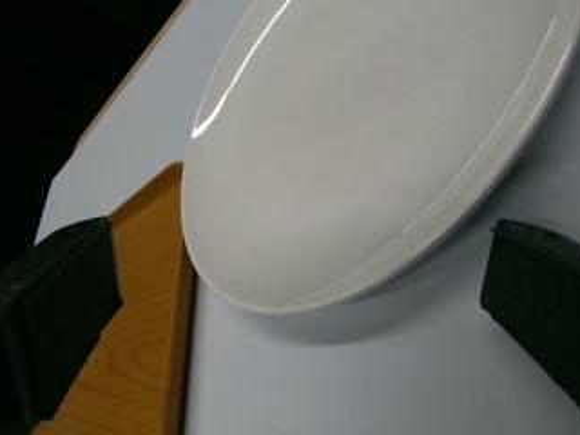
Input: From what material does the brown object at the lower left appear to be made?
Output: It appears to be made of wood or a material with a wood-grain finish.
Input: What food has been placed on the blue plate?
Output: The plate is white, and it is empty.
Input: Now find how far the spot at pixel column 176, row 40 is from the wooden tray seen at column 144, row 327. [centimetres]
Output: 29.9
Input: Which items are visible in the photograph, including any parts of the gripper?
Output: A plate, a tray, a table surface and two gripper fingers.
